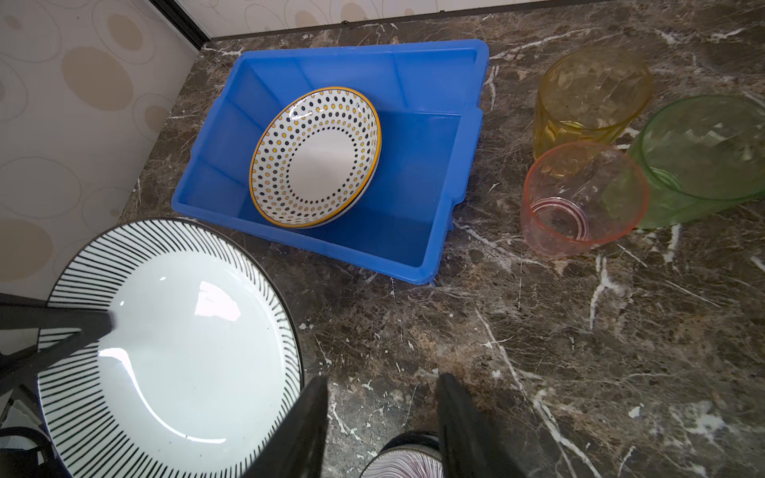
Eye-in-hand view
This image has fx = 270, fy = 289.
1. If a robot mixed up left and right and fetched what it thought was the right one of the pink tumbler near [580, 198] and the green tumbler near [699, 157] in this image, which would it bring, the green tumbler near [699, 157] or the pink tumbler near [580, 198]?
the pink tumbler
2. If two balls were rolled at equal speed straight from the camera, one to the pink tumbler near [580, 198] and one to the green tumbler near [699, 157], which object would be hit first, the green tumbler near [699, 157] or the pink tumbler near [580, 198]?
the green tumbler
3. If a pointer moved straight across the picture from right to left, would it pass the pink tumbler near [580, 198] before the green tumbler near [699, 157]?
no
